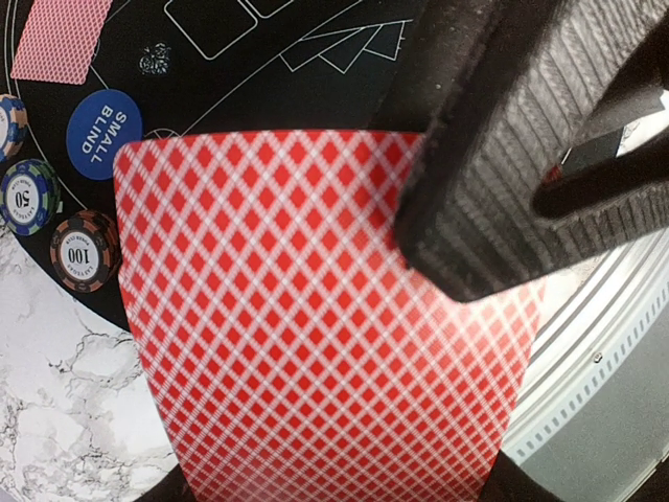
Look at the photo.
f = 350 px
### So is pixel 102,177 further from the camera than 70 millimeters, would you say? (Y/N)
Y

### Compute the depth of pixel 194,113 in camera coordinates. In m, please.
0.157 meters

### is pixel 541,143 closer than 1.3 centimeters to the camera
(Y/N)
N

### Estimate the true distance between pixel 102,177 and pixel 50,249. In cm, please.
4.9 centimeters

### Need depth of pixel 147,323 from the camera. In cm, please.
4.8 centimeters

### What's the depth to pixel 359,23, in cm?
15.7 centimeters

